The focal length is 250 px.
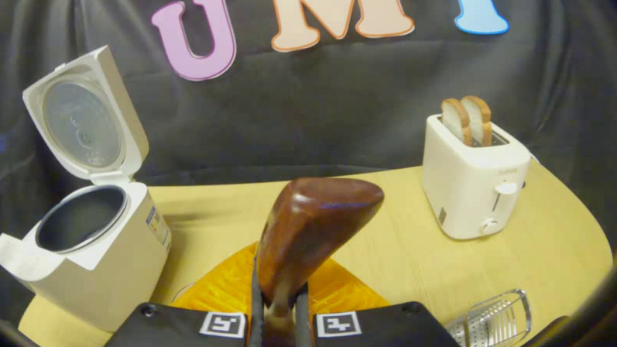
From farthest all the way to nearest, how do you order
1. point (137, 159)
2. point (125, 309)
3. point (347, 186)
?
point (137, 159)
point (125, 309)
point (347, 186)

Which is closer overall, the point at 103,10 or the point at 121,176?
the point at 121,176

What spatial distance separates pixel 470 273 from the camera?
31.8 cm

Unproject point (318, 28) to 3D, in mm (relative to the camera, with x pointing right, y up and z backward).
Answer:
(36, 411, -532)

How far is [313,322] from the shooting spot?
7.6cm

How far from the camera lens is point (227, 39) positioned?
563 mm

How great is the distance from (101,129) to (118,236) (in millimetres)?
206

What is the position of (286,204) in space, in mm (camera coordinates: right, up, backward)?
(-6, -11, -75)

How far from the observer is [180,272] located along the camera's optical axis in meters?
0.408

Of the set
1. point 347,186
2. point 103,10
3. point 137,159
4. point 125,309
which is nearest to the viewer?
point 347,186

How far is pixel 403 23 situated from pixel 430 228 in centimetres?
54.8

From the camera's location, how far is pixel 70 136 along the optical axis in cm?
30.5

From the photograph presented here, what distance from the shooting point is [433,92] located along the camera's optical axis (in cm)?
58.8

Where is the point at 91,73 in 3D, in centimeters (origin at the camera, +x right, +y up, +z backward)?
(-31.3, 15.6, -23.1)

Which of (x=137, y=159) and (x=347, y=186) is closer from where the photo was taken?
(x=347, y=186)

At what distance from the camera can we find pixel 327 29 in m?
0.530

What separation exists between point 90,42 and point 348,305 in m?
1.053

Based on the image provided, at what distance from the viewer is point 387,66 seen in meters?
0.570

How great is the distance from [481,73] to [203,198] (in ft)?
2.855

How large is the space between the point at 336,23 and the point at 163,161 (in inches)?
30.36

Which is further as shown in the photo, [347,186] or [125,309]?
[125,309]

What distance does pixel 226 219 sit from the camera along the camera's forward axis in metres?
0.546

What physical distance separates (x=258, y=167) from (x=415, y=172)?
0.467 metres
